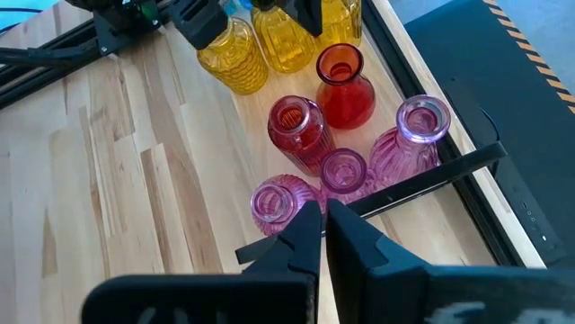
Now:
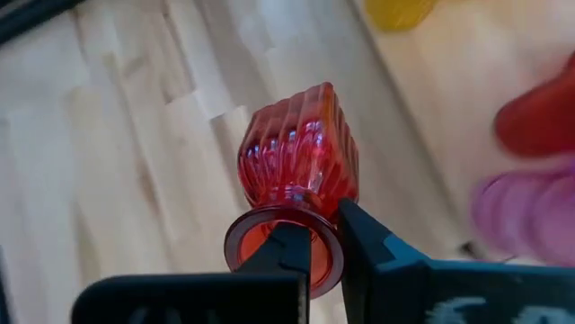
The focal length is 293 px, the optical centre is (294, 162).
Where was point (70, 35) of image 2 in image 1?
[60, 95]
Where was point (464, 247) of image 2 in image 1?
hidden
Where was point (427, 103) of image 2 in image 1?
[258, 140]
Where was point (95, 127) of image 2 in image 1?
[67, 157]
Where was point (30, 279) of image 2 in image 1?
[8, 267]
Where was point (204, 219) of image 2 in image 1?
[129, 221]
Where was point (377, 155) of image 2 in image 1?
[243, 176]
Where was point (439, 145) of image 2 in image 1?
[263, 167]
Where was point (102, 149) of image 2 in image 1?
[70, 173]
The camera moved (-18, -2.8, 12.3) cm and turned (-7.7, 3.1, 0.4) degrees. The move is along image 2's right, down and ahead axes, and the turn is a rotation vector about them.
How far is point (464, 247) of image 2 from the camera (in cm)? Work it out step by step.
Same point in image 1: hidden, so can't triangulate
Depth: about 27.1 cm
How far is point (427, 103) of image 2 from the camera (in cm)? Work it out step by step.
Same point in image 1: (258, 140)
Lens distortion: small
Without the rotation = (258, 140) rotated by (7.7, -3.1, -0.4) degrees = (241, 100)
Shift in x = 241 - 427 = -186 px
Pixels from centre = 241 - 294 = -53 px
Depth = (focal length * move right - pixels from centre * move ahead) / shift = (293 * (-18) - (-53) * 12.3) / (-186) = (-5274 - (-651.9)) / (-186) = -4622.1 / (-186) = 24.9 cm
